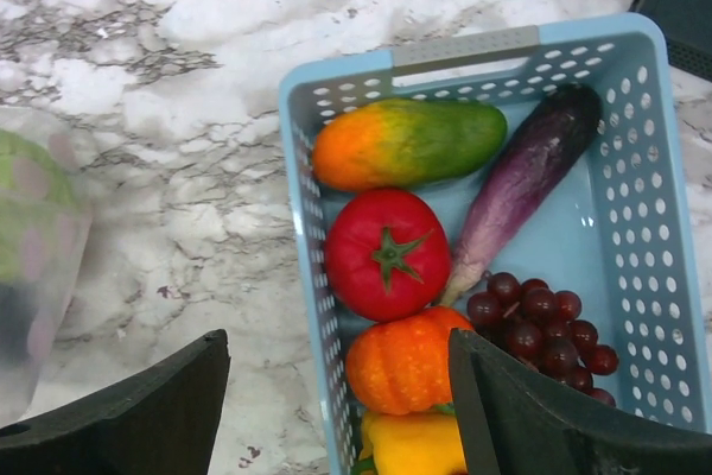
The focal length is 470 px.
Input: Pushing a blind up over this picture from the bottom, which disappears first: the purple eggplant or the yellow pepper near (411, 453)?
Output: The yellow pepper
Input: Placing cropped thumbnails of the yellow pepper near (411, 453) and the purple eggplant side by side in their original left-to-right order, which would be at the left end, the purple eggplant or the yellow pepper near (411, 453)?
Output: The yellow pepper
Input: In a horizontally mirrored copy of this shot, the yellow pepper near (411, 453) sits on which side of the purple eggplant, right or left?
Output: Right
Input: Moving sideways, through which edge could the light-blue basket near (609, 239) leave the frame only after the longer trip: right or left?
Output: Left
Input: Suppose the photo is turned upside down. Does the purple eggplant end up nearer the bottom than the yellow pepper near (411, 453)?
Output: Yes
